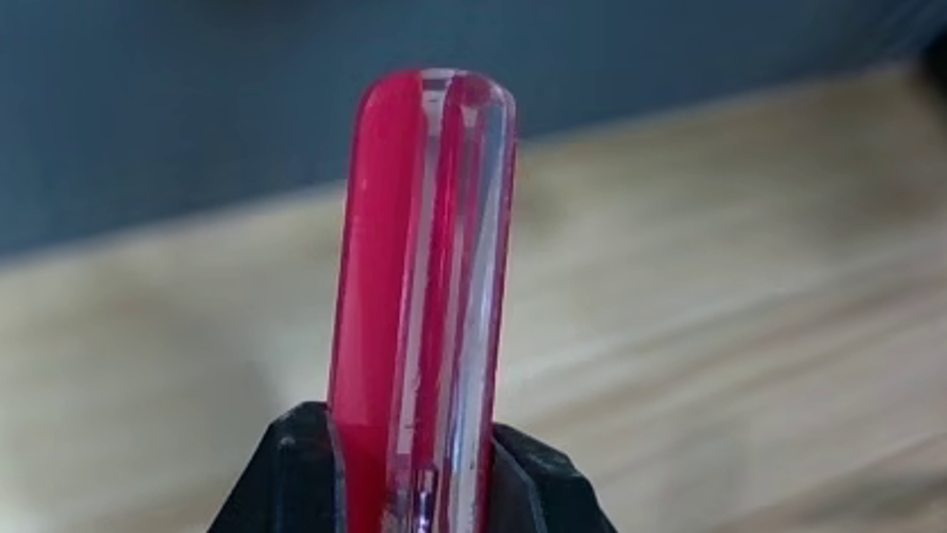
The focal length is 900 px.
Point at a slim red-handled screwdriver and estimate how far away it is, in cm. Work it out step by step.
Location: (425, 264)
Opposite edges: (330, 390), (491, 405)
Apparent size = √((491 − 330)² + (405 − 390)²) = 162 px
Physical size ≈ 2.0 cm
Distance = focal length × physical size ÷ apparent size = 900 × 2.0 ÷ 162 = 11.1 cm
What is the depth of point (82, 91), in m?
0.27
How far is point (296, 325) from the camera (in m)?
0.34
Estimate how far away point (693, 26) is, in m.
0.37
